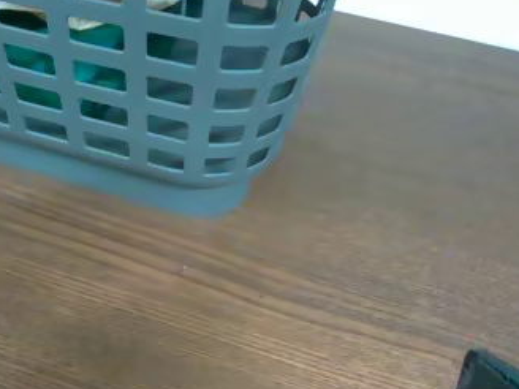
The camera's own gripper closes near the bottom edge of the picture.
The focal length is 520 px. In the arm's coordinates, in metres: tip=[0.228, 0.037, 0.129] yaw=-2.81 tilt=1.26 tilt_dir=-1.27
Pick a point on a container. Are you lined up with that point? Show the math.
Container: at (179, 188)
Going straight down, the gripper lands: below the image
Gap right in the image ~ -0.005 m
Gap up in the image ~ 0.172 m
Image right, in the arm's axes = (cos(yaw), sin(yaw)) = (cos(-2.81), sin(-2.81)) = (-0.946, -0.326)
Image up, in the arm's axes = (-sin(yaw), cos(yaw)) = (0.326, -0.946)
Move = gap right * image right + gap up * image up = -0.005 * (-0.946, -0.326) + 0.172 * (0.326, -0.946) = (0.061, -0.161) m
Target = tip + move = (0.228, 0.037) + (0.061, -0.161) = (0.289, -0.124) m
Length of the move = sqrt(0.061**2 + (-0.161)**2) = 0.172 m
Lined up (within 0.02 m)? 0.172 >= 0.02, so no
